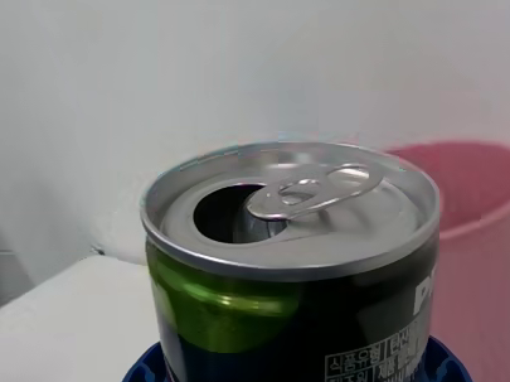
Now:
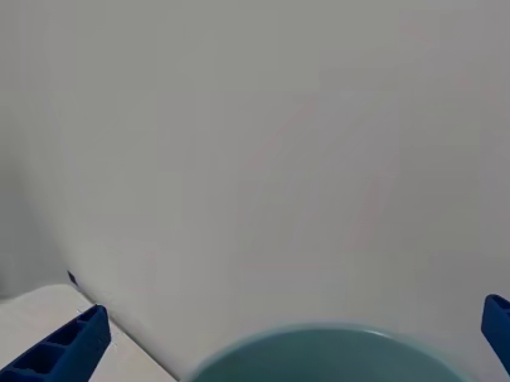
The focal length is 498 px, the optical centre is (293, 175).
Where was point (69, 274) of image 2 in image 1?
[95, 248]
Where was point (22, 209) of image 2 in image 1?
[50, 215]
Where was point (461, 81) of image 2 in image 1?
out of view
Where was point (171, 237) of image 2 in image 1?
[160, 169]
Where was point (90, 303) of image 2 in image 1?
[117, 261]
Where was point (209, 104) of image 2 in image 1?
[160, 64]
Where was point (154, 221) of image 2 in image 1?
[146, 164]
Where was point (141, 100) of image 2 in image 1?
[120, 81]
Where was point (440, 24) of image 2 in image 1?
out of view
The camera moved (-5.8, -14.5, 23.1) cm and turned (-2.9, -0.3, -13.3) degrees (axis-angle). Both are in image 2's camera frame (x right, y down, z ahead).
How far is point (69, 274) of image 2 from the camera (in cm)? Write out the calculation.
Match in image 1: (95, 248)
Lens distortion: small
Corrected for the turn = (95, 248) rotated by (2.9, 0.3, 13.3) degrees = (90, 176)
Parallax in y = 176 - 274 = -98 px
Pixels from centre = 176 - 175 = 1 px
Depth = (focal length * move down - pixels from centre * move ahead) / parallax = (498 * (-14.5) - 1 * 23.1) / (-98) = (-7221 - 23.1) / (-98) = -7244.1 / (-98) = 73.9 cm
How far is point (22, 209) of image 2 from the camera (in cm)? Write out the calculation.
Match in image 1: (50, 215)
Lens distortion: small
Corrected for the turn = (50, 215) rotated by (2.9, 0.3, 13.3) degrees = (53, 133)
Parallax in y = 133 - 209 = -76 px
Pixels from centre = 133 - 175 = -42 px
Depth = (focal length * move down - pixels from centre * move ahead) / parallax = (498 * (-14.5) - (-42) * 23.1) / (-76) = (-7221 - (-970.2)) / (-76) = -6250.8 / (-76) = 82.2 cm
